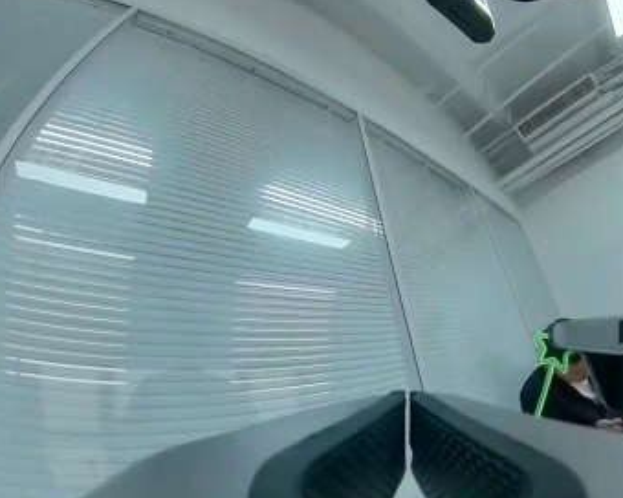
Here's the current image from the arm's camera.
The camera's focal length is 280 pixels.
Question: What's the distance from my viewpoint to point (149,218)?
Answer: About 612 mm

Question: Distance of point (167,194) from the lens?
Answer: About 660 mm

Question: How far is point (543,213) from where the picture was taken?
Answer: About 2156 mm

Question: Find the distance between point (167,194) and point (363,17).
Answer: About 2091 mm

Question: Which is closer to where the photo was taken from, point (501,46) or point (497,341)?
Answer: Point (497,341)

